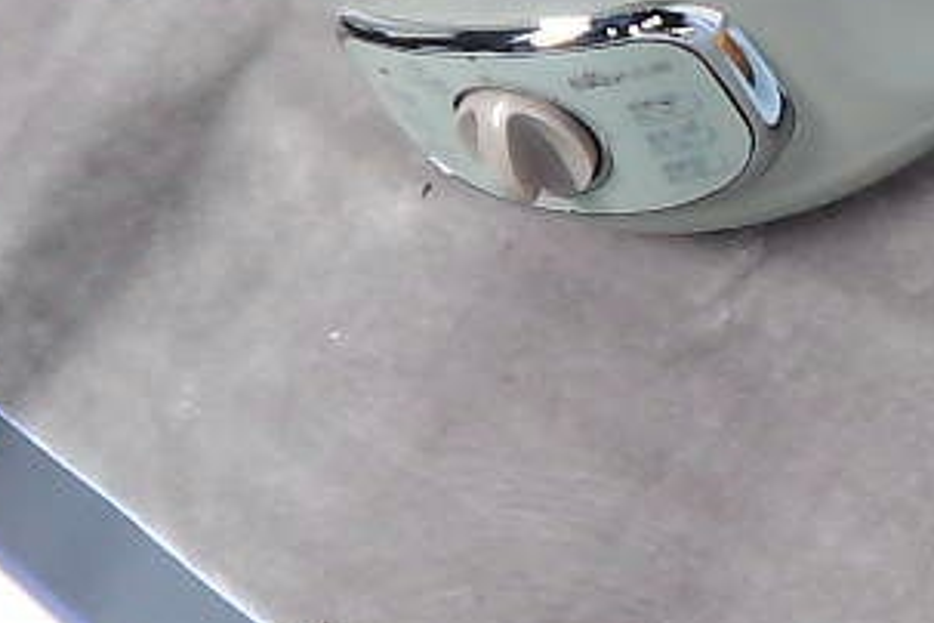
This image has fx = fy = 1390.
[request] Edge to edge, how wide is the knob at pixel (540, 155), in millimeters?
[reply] Around 38 millimeters, I'd say.
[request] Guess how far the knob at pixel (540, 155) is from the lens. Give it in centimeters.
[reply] I'd estimate 35.3 centimeters.
